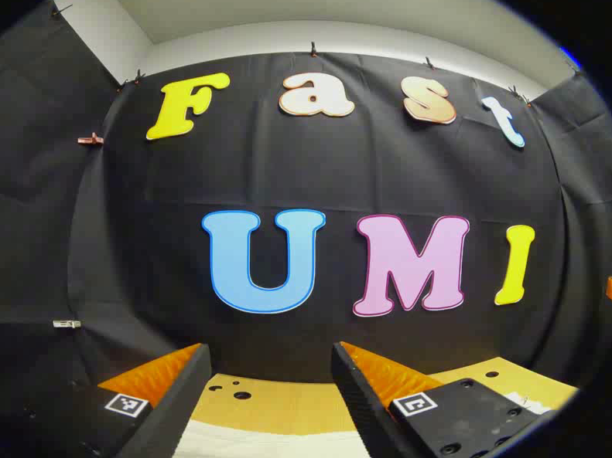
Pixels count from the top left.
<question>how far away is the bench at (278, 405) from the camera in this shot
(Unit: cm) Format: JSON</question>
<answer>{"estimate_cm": 55.9}</answer>
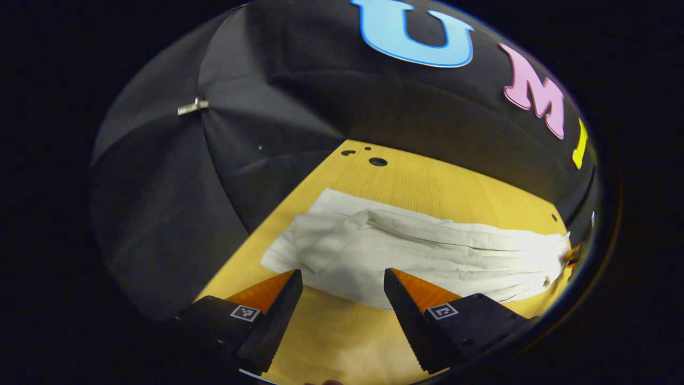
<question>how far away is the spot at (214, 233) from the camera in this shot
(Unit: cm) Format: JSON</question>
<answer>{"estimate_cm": 49.8}</answer>
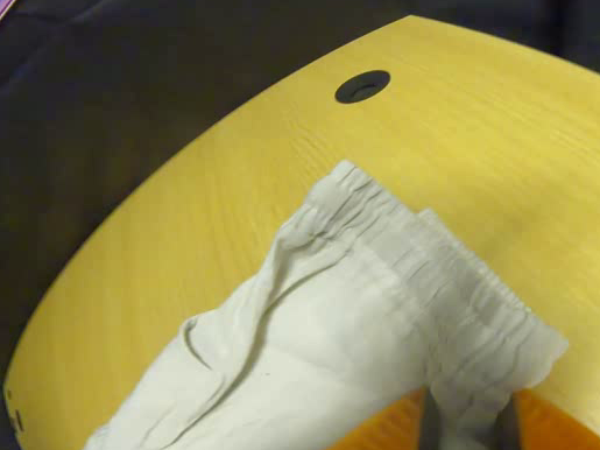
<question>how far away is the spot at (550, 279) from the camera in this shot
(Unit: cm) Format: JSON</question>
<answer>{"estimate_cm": 13.4}</answer>
